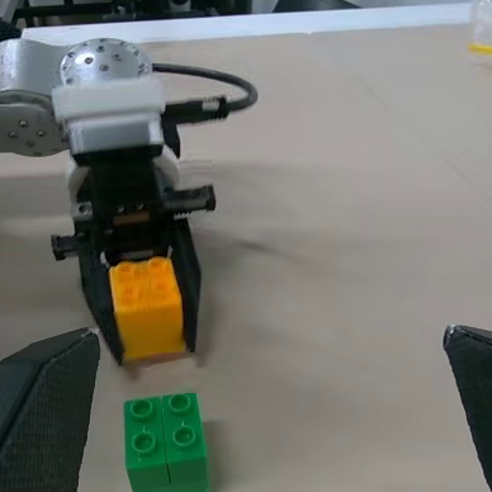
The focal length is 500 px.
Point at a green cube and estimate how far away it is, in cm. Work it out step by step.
Location: (146, 459)
Endpoints: (139, 400), (149, 487)
Apparent size = √((149 − 139)² + (487 − 400)²) = 88 px
Physical size ≈ 3.2 cm
Distance from the camera = focal length × physical size ÷ apparent size = 500 × 3.2 ÷ 88 = 18.2 cm
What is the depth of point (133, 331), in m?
0.240
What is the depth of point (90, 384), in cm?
9.4
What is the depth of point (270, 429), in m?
0.226
